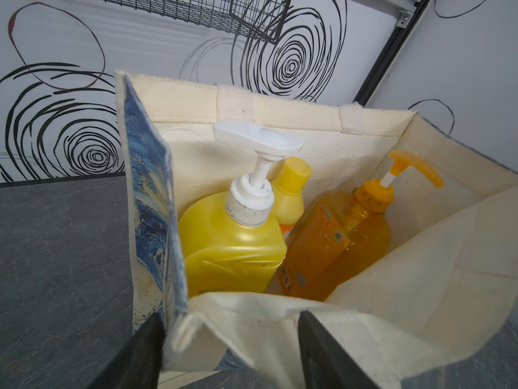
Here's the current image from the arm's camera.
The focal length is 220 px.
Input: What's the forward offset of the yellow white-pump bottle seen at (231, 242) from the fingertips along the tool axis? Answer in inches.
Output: 2.7
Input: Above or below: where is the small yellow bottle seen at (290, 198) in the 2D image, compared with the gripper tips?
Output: above
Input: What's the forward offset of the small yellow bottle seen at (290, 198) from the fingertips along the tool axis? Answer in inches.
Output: 5.3
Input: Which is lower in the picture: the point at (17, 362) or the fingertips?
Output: the point at (17, 362)
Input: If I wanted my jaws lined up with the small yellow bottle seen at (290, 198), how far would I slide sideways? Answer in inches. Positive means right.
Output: +2.4
